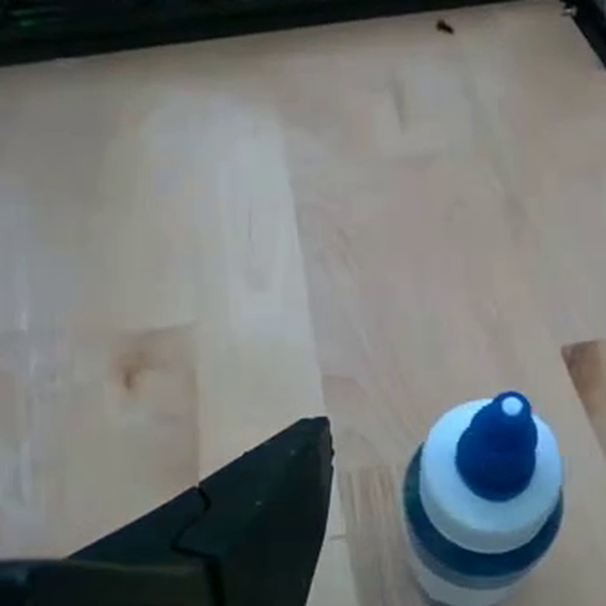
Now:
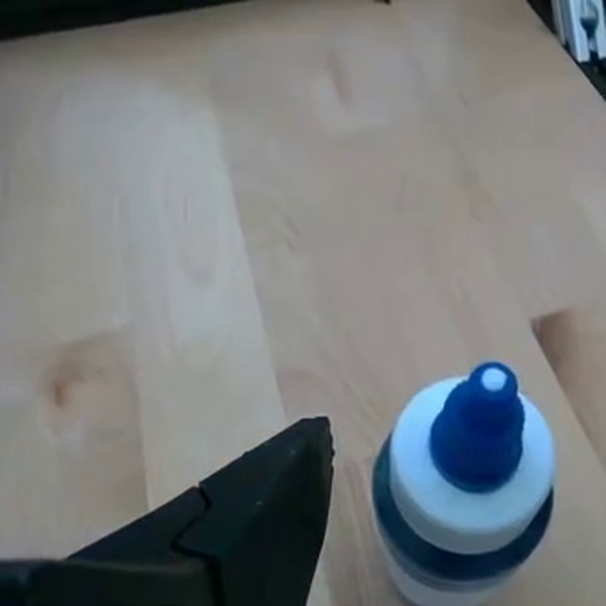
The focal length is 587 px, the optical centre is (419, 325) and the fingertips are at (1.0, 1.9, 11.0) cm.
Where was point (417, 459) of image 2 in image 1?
[444, 468]
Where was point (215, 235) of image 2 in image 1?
[275, 245]
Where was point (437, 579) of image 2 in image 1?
[456, 576]
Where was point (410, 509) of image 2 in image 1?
[435, 512]
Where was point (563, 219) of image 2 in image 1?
[601, 252]
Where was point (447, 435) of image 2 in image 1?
[470, 449]
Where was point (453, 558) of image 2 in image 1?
[472, 556]
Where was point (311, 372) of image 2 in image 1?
[354, 379]
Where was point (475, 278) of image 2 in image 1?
[512, 304]
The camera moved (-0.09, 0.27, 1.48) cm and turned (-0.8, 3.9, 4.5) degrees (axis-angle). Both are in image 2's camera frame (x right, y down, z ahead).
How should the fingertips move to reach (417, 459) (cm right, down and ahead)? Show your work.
Same point in image 1: (444, 468)
Lens distortion: small
Without the rotation = (444, 468) rotated by (0.8, -3.9, -4.5) degrees = (415, 458)
Disparity in x = 415 − 417 = -2 px, too small to triangulate
Depth by eye ≈ 9.2 cm
Right of the camera = (x − centre x) × depth ÷ focal length = (417 − 419) × 9.2 ÷ 587 = 0.0 cm
Down from the camera = (y − centre y) × depth ÷ focal length = (459 − 325) × 9.2 ÷ 587 = 2.1 cm
From the fingertips = (right, down, depth) − fingertips = (0.0, 2.1, 9.2) − (1.0, 1.9, 11.0) = (-1.0, 0.2, -1.8) cm
Between the fingers? yes
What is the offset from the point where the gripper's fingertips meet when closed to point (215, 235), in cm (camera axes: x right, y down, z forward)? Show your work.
Same point in image 1: (275, 245)
Lens distortion: small
Without the rotation = (275, 245) rotated by (0.8, -3.9, -4.5) degrees = (225, 248)
Disparity in y = 248 − 235 = 13 px
Pixels from centre = 248 − 325 = -77 px
Depth = (focal length × move down − pixels from centre × move ahead) ÷ disparity = (587 × 0.27 − (-77) × 1.48) ÷ 13 = (158.49 − (-113.96)) ÷ 13 = 272.45 ÷ 13 = 21.0 cm
Right of the camera = (x − centre x) × depth ÷ focal length = (215 − 419) × 21.0 ÷ 587 = -7.3 cm
Down from the camera = (y − centre y) × depth ÷ focal length = (235 − 325) × 21.0 ÷ 587 = -3.2 cm
From the fingertips = (right, down, depth) − fingertips = (-7.3, -3.2, 21.0) − (1.0, 1.9, 11.0) = (-8.3, -5.1, 10.0) cm
Between the fingers? no
